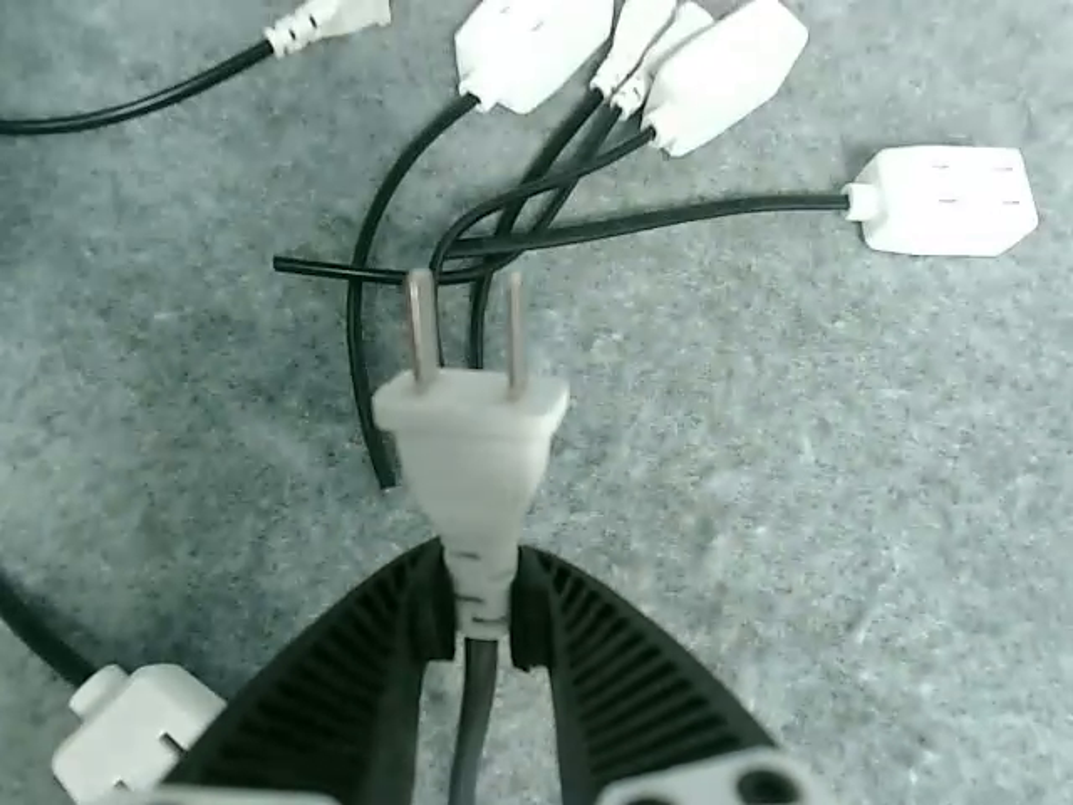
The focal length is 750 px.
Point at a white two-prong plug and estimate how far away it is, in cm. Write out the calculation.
Pixel: (468, 440)
Edges: (374, 423), (546, 469)
Size in pixels = sqrt((546 - 374)^2 + (469 - 423)^2) = 178 px
Real size ≈ 2.2 cm
Distance = focal length * real size / size in pixels = 750 * 2.2 / 178 = 9.3 cm
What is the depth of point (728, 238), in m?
0.23
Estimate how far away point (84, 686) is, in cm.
16.5
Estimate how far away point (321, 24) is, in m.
0.23
